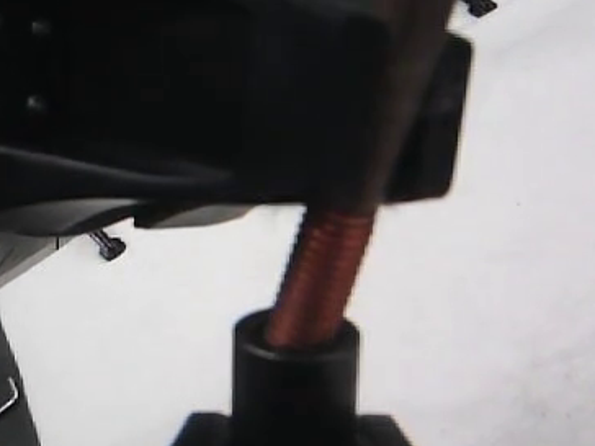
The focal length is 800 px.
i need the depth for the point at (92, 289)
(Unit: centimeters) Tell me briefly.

The point at (92, 289) appears at a camera distance of 67.5 cm.

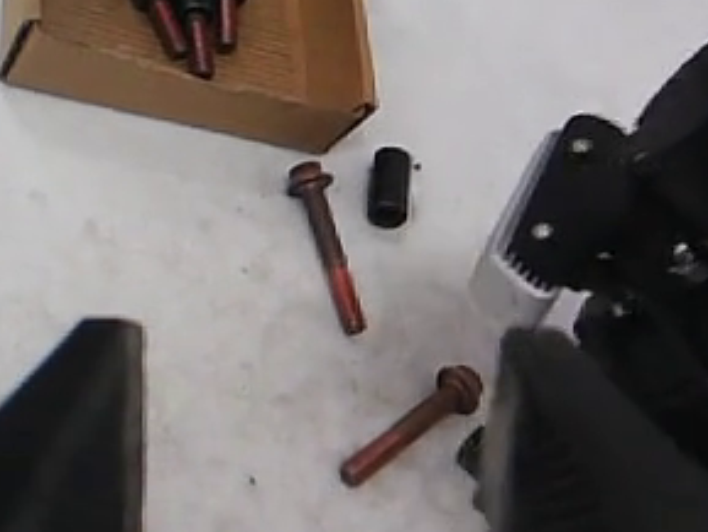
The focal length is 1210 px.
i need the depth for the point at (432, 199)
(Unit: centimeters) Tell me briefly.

The point at (432, 199) appears at a camera distance of 55.7 cm.

